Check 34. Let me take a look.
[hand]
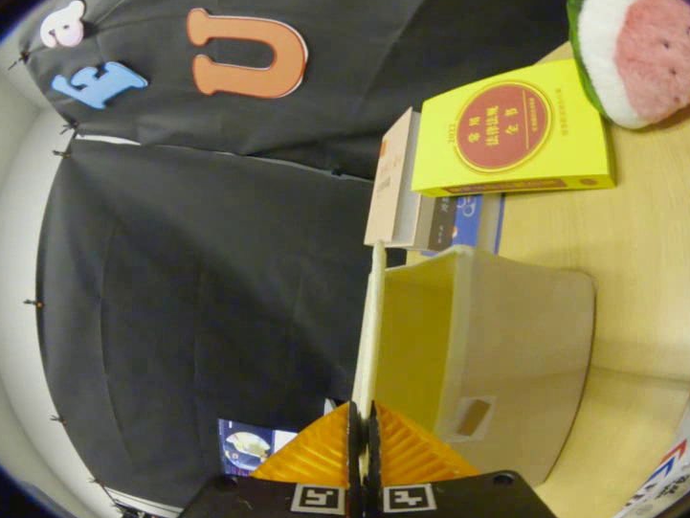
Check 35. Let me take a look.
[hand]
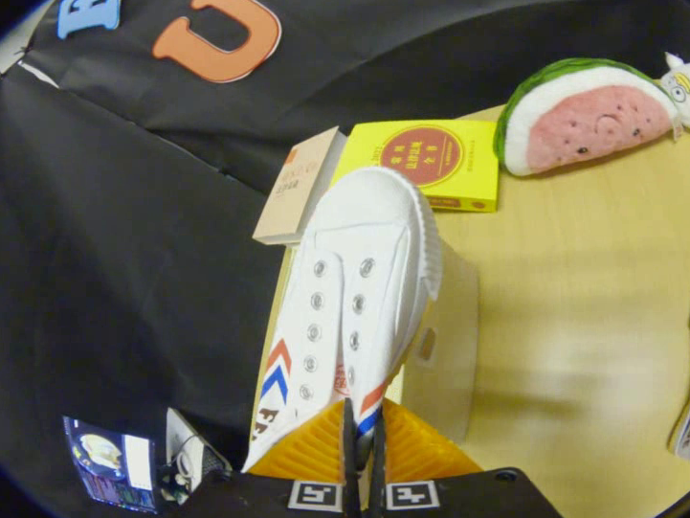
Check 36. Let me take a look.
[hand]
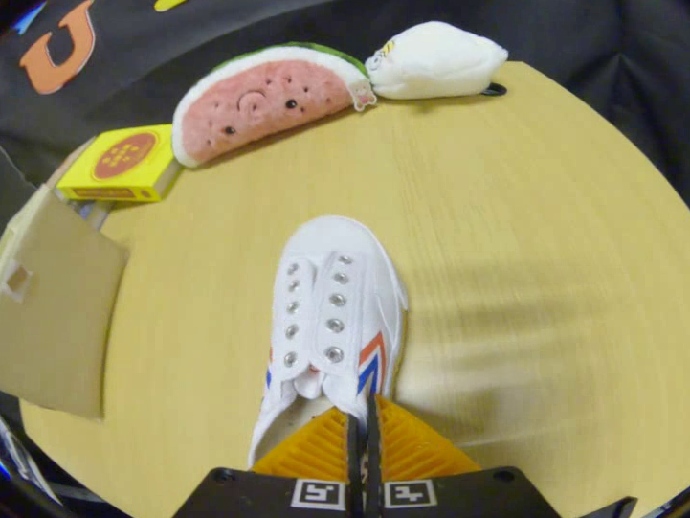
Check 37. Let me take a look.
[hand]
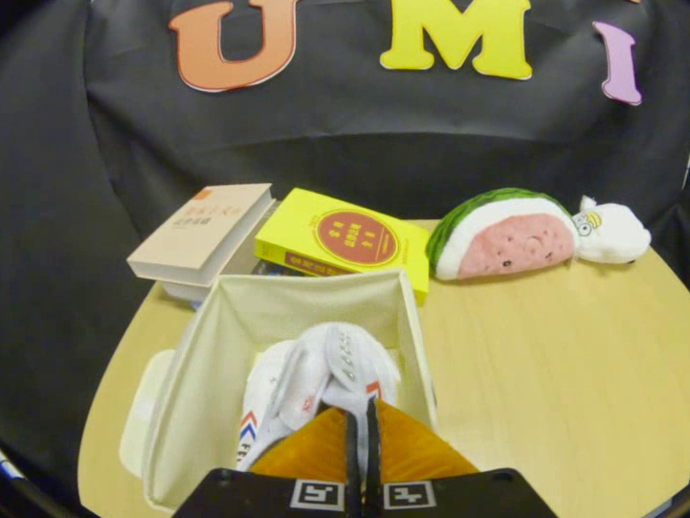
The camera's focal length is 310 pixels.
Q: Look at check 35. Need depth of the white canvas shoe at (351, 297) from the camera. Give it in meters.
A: 0.136
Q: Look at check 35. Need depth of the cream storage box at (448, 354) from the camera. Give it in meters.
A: 0.275
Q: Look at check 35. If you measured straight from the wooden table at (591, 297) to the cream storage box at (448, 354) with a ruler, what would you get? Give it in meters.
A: 0.193
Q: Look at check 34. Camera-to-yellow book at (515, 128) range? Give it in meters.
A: 0.279
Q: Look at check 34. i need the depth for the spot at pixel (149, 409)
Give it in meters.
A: 0.857
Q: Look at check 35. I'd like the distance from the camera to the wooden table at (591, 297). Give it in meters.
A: 0.269
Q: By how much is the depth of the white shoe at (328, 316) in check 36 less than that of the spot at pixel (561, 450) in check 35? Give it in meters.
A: 0.047
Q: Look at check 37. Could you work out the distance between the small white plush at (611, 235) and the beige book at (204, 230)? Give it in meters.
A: 0.713
